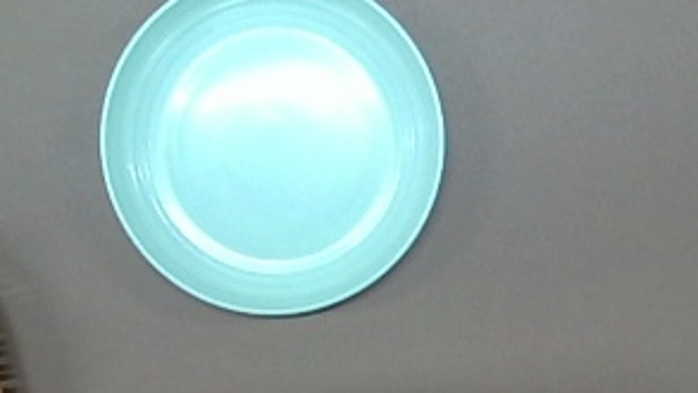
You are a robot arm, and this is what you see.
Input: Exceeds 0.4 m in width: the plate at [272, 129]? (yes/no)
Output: No
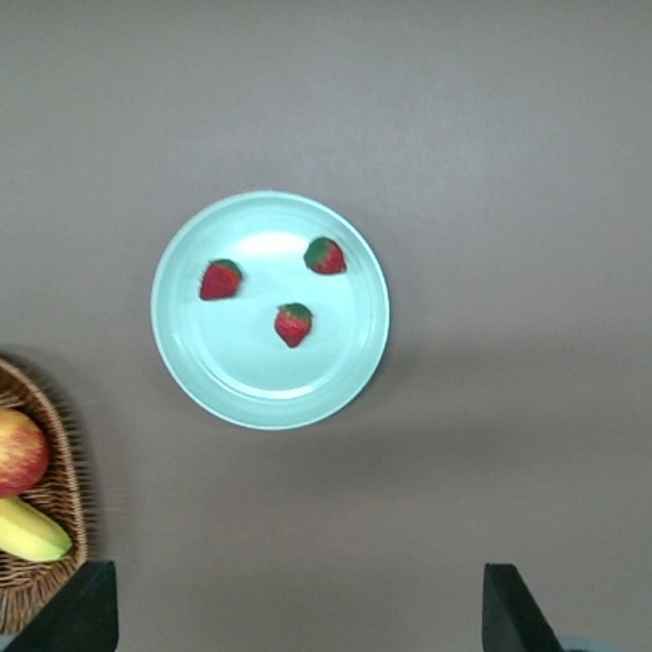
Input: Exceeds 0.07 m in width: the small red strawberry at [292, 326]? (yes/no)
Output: No
